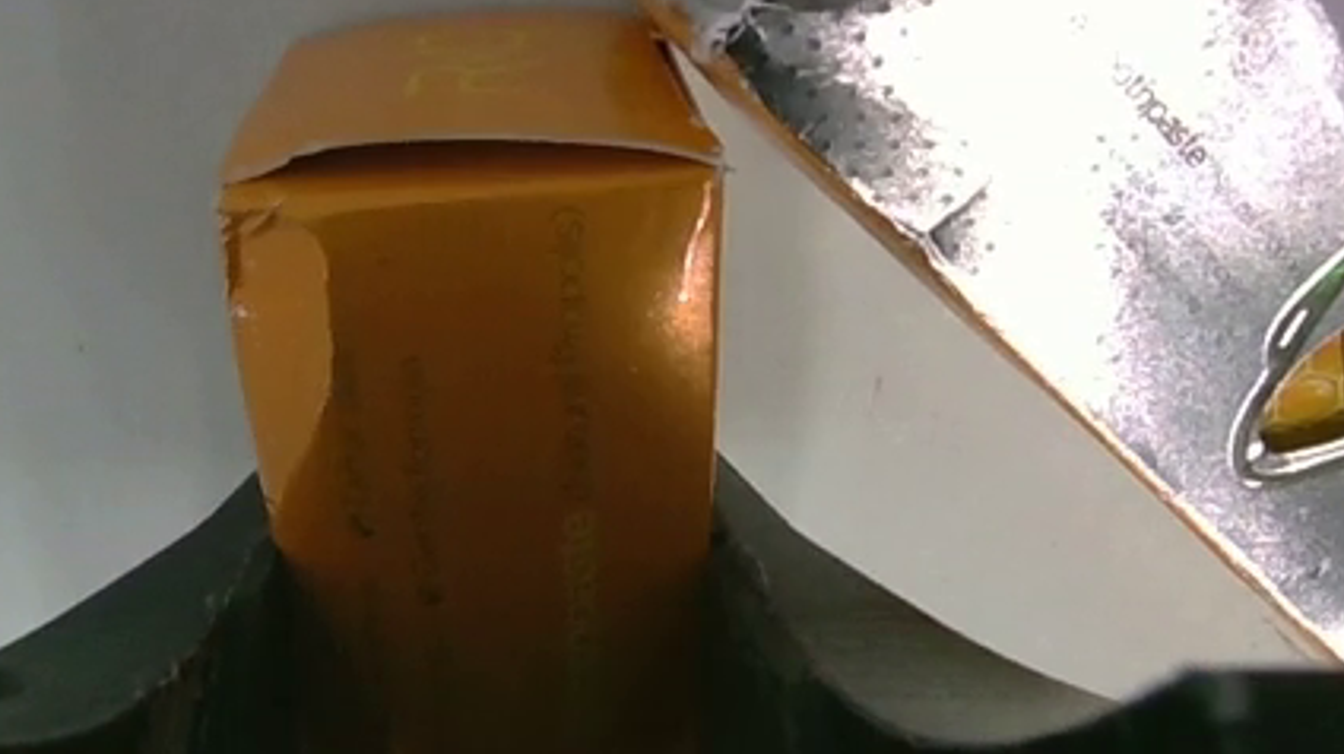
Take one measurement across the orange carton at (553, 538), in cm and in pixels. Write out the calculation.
Physical span ~ 3.5 cm
Endpoints: (277, 538), (708, 538)
Apparent span = 708 - 277 = 431 px
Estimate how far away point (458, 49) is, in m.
0.114
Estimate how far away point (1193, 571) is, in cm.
16.9
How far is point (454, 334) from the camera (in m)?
0.093
